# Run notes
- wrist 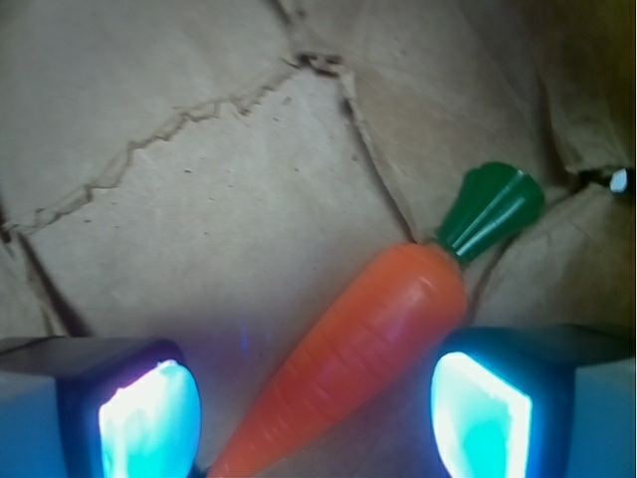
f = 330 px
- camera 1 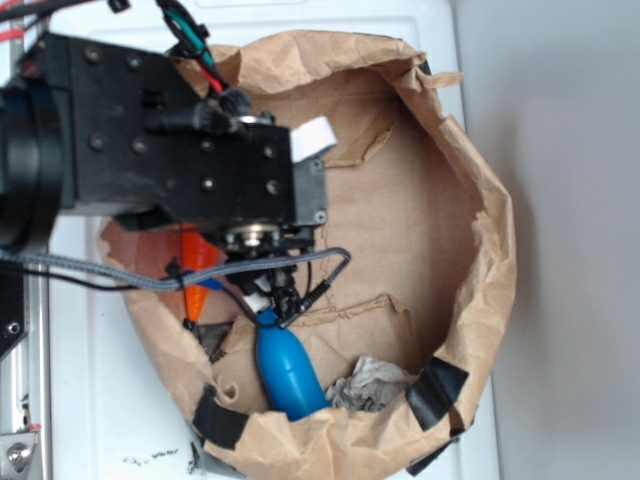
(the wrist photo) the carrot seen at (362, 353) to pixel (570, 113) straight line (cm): 9.6
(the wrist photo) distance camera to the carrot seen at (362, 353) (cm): 8.1
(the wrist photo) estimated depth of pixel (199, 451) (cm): 10.1
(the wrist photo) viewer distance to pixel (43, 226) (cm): 9.2
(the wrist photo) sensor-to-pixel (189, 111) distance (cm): 9.6
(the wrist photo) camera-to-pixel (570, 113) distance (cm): 9.3
